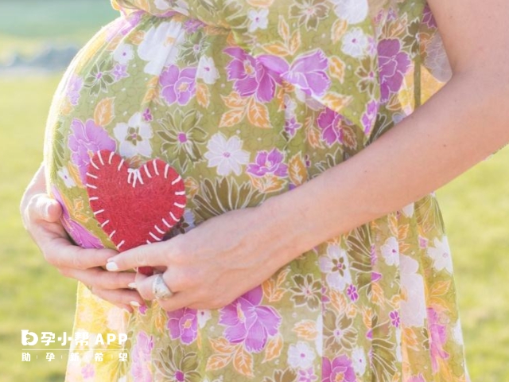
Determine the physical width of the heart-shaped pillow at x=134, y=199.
Around 9.8 centimeters across.

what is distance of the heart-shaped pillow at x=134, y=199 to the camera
Its depth is about 114.1 centimeters.

